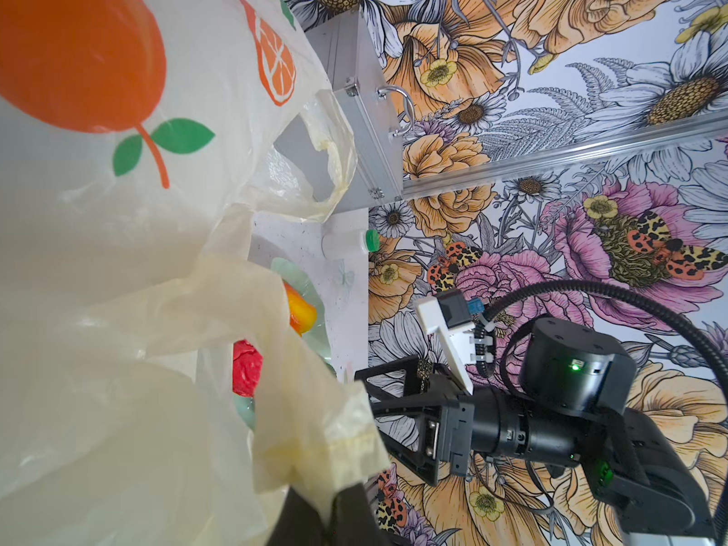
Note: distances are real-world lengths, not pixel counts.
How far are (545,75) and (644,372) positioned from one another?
1.926ft

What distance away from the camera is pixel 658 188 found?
0.768 metres

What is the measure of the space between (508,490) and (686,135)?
0.828 m

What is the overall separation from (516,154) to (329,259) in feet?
1.906

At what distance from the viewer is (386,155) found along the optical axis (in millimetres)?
501

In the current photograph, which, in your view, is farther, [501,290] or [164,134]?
[501,290]

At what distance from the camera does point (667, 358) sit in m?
0.693

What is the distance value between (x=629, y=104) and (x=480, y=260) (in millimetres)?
419

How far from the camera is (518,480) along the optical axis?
718 millimetres

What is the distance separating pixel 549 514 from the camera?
0.688m

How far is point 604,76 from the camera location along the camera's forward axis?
64.5 cm

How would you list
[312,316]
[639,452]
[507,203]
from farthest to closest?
[507,203] → [312,316] → [639,452]

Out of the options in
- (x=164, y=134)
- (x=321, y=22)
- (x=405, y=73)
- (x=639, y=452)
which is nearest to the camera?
(x=164, y=134)

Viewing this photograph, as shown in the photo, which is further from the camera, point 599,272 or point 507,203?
point 507,203

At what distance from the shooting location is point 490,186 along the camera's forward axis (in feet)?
2.945

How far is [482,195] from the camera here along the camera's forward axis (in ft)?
2.951

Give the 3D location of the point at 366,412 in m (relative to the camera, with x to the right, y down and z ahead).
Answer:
(0.000, 0.034, 0.082)

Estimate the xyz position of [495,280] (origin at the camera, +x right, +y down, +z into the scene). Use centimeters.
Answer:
(32.8, 1.6, 83.4)

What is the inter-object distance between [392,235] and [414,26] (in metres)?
0.523

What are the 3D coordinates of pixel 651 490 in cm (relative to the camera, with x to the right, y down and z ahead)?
(21.1, 15.1, 26.3)

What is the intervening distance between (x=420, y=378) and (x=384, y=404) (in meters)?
0.104

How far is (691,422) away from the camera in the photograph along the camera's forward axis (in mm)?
661

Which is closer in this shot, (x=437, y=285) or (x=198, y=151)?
(x=198, y=151)
